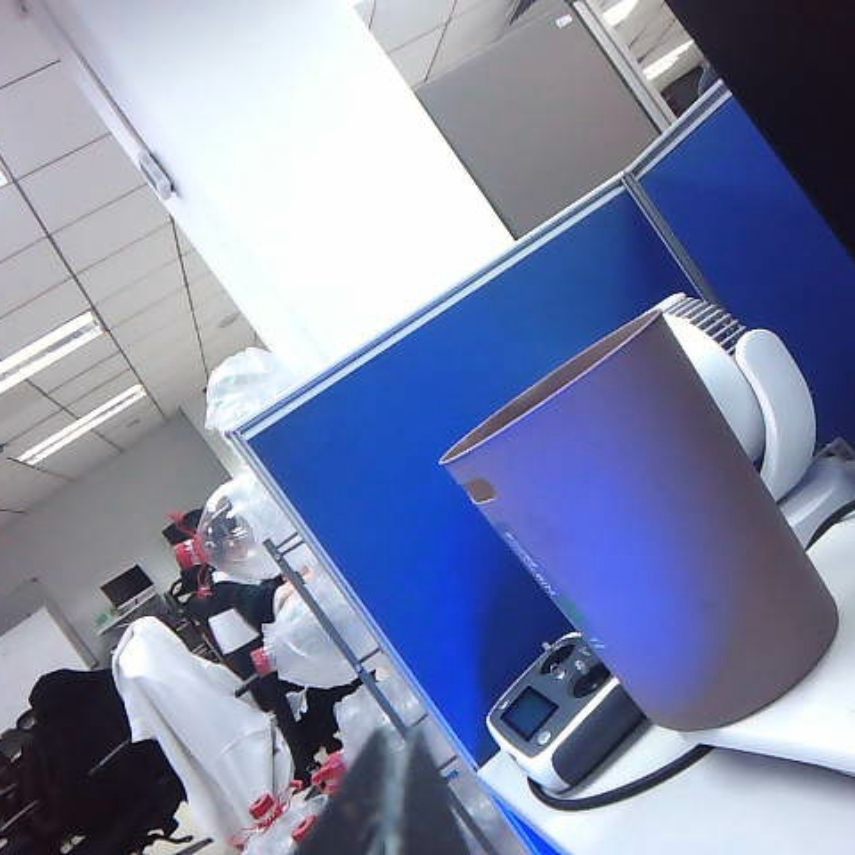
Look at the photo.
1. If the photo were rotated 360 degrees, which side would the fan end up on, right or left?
right
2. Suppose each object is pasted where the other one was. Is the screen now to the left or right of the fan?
right
